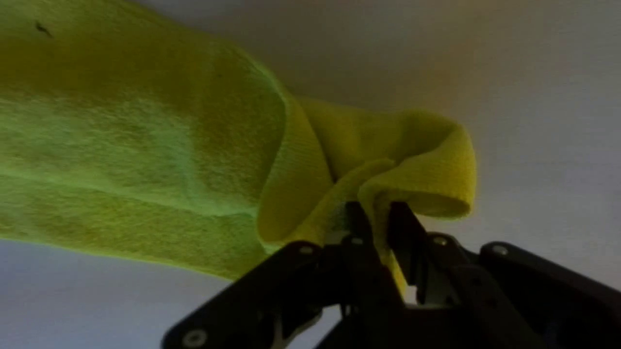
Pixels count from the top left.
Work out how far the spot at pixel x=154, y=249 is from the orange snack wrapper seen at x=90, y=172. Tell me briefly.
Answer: This image doesn't seem to have an orange snack wrapper in it.
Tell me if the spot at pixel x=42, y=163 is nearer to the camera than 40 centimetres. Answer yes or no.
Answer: yes
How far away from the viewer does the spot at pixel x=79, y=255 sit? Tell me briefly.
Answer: Approximately 25.2 centimetres.
